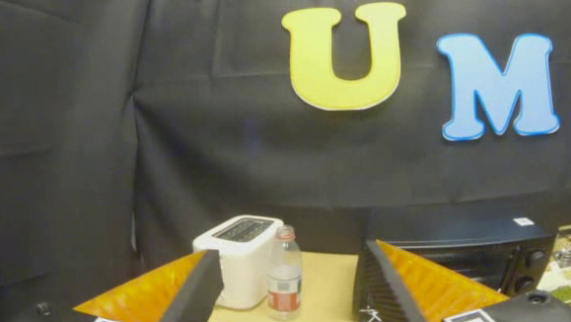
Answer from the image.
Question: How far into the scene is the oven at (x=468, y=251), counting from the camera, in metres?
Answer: 0.455 metres

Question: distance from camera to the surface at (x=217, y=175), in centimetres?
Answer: 92.9 centimetres

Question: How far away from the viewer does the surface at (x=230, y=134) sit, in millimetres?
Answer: 905 millimetres

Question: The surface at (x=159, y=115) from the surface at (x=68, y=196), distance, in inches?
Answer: 16.0 inches

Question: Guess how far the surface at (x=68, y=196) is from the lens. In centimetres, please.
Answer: 67.9 centimetres

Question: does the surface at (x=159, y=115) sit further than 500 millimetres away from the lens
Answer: yes

